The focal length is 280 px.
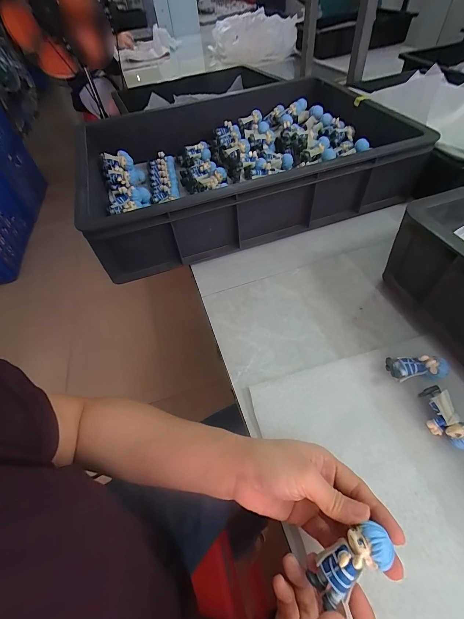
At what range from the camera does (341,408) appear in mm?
319

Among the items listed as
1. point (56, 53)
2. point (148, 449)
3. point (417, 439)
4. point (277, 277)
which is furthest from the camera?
point (56, 53)

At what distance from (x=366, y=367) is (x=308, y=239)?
26.0cm

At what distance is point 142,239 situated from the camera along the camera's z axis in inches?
15.99

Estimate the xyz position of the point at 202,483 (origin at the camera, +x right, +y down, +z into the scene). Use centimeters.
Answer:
(-2.6, 15.4, 24.5)

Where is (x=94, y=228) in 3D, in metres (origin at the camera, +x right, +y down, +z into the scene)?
(-0.182, -0.107, 0.367)

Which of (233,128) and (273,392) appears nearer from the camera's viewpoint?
(273,392)

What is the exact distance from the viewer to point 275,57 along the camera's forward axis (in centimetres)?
150.6

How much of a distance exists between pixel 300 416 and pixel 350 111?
0.657 meters

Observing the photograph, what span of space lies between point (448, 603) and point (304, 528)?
0.123 m

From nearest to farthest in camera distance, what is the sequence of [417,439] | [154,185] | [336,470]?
[336,470] → [417,439] → [154,185]

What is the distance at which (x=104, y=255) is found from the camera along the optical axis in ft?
1.346

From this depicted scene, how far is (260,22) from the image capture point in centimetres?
147.7

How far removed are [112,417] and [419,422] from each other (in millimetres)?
327

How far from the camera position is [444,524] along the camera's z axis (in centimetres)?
25.0

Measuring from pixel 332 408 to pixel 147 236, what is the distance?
33.7 centimetres

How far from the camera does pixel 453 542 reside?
0.242m

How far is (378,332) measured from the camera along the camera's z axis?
1.240 ft

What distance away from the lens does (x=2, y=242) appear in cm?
171.7

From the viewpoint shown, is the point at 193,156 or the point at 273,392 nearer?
the point at 273,392

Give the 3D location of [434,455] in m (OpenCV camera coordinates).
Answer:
(0.206, 0.149, 0.282)

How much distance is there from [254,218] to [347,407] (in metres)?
0.314

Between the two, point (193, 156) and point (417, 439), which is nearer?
point (417, 439)
